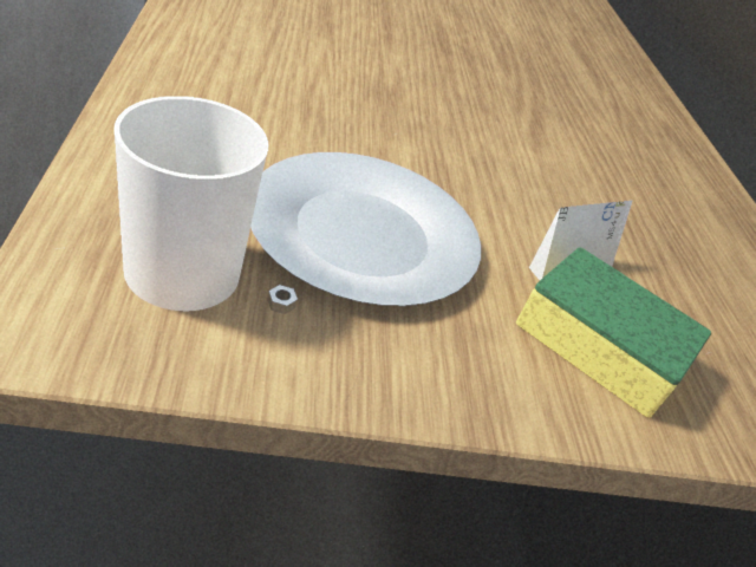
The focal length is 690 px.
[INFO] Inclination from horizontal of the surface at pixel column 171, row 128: 87 degrees
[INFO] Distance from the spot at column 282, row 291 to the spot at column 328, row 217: 4 inches
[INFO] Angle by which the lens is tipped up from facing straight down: 50 degrees
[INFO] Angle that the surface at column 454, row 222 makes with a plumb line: 78 degrees
